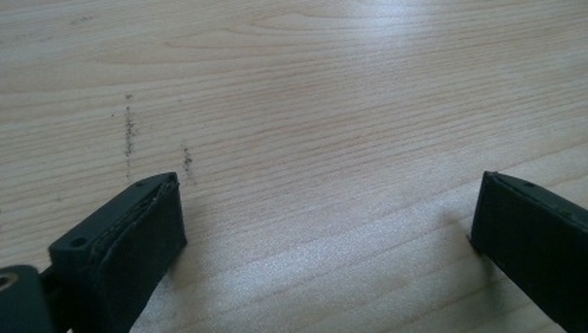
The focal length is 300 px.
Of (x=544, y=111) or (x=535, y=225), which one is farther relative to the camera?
(x=544, y=111)

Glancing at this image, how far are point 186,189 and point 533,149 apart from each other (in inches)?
5.30

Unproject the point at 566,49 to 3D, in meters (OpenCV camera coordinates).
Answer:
(0.128, -0.055, 0.140)

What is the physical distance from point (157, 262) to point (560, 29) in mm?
200

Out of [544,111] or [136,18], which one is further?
[136,18]

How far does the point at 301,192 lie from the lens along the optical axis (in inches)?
4.32

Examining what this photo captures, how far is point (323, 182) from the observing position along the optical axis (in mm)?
111

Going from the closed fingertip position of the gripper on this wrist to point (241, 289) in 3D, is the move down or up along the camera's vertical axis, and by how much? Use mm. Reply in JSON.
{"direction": "down", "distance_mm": 32}

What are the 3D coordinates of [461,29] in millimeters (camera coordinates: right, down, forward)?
(81, -66, 144)

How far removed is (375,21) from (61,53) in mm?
147

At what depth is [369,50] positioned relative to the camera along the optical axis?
0.453ft

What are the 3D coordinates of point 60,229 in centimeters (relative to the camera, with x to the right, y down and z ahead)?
(-8.1, 2.2, 10.3)

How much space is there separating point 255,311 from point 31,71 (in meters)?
0.141

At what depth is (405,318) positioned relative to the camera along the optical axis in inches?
3.64

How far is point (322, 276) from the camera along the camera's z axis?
0.098m

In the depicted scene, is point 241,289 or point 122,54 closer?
point 241,289

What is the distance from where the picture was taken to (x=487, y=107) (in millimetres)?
126

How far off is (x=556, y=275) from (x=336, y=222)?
0.193 ft

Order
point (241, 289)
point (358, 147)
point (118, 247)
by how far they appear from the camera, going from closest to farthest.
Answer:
point (118, 247) → point (241, 289) → point (358, 147)

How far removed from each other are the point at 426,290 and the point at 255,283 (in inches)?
2.15

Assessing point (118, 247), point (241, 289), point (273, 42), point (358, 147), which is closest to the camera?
point (118, 247)

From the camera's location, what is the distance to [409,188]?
0.111 metres

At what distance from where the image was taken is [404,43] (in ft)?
0.460

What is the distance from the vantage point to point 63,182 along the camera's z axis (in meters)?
0.111

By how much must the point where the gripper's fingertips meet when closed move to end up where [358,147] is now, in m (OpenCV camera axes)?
(0.015, -0.015, 0.004)

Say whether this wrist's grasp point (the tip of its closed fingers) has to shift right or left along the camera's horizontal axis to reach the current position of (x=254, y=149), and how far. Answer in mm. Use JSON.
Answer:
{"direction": "left", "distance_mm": 25}

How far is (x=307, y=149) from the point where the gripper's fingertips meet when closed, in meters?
0.015
